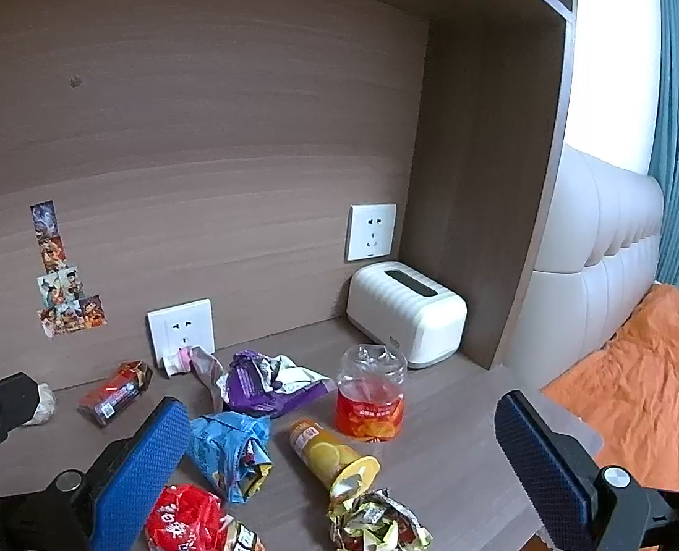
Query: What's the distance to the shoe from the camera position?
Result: This photo doesn't show any shoe.
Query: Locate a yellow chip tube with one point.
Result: <334, 453>
